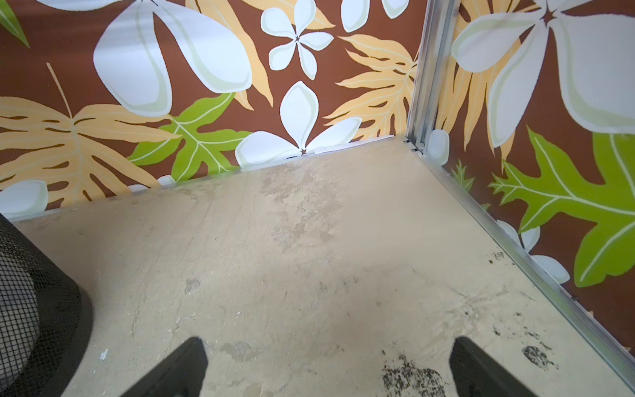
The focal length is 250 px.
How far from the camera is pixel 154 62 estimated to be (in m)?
0.341

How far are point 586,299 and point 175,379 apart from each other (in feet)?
1.272

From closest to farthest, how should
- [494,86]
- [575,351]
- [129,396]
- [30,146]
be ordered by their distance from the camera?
[129,396] → [575,351] → [494,86] → [30,146]

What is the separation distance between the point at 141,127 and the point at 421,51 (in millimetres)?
443

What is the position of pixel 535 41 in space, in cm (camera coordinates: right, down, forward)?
(23.2, -15.5, 26.5)

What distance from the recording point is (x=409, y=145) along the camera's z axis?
46.7cm

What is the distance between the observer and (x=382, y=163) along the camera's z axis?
0.402 meters

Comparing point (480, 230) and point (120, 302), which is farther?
point (480, 230)

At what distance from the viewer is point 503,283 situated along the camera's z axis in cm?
24.7

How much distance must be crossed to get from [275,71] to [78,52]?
231mm

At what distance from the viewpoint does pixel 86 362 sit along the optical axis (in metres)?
0.231

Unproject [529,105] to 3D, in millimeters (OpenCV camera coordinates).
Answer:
(244, -99, 285)

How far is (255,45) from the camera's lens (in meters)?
0.355

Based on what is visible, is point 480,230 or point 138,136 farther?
point 138,136

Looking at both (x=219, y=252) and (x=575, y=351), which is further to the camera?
(x=219, y=252)

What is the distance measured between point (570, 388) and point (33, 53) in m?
0.611

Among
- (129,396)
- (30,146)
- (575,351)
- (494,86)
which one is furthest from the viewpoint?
(30,146)

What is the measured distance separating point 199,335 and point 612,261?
401 millimetres

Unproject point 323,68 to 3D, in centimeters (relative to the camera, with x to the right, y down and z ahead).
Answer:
(1.1, -18.5, 39.4)

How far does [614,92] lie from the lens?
209mm

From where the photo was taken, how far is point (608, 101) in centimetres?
21.4

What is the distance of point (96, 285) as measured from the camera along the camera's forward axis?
0.288 m

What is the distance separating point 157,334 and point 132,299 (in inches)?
2.22
